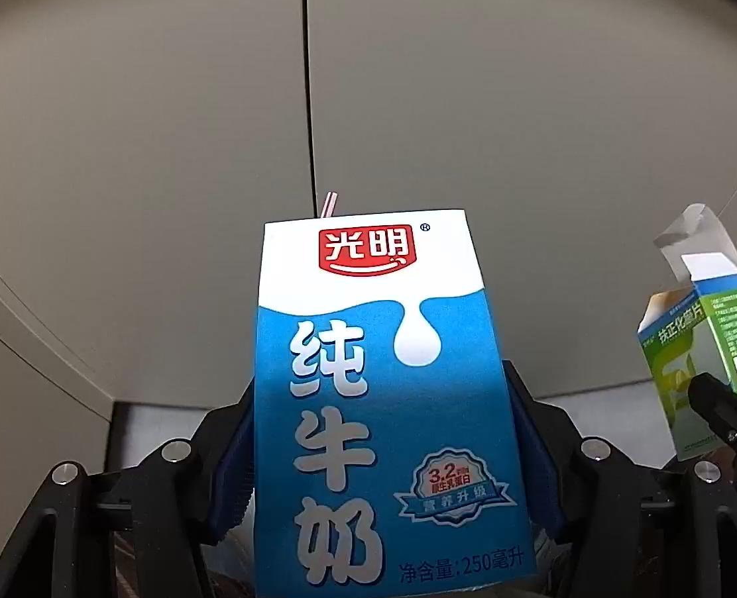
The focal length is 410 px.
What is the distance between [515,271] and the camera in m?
0.353

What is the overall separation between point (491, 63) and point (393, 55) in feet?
0.180

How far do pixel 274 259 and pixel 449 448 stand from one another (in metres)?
0.071

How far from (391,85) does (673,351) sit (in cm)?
20.1

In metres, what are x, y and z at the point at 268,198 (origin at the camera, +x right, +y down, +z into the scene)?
(-0.070, -0.069, 0.272)

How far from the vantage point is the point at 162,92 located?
0.194m

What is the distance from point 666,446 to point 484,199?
0.851 m

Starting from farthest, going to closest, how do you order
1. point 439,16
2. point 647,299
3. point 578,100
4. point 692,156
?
point 647,299, point 692,156, point 578,100, point 439,16

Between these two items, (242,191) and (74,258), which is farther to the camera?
(74,258)

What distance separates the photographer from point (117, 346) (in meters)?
0.459

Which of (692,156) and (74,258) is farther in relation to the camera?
(74,258)

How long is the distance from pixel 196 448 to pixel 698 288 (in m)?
0.192

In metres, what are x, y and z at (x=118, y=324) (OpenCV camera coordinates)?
(-0.293, 0.034, 0.414)

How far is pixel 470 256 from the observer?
0.379ft

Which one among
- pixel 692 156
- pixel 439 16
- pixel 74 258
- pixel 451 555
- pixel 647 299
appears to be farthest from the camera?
pixel 647 299

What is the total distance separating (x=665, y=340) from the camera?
15.3 centimetres

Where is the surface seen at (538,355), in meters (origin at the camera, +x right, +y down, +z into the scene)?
(0.230, 0.080, 0.516)

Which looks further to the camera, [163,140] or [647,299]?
[647,299]

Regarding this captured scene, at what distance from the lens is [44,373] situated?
0.455 meters

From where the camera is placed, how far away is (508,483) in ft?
0.265

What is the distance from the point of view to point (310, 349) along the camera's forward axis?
0.102 metres

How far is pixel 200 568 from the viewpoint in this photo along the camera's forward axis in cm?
5.1

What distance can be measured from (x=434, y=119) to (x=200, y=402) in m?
0.590
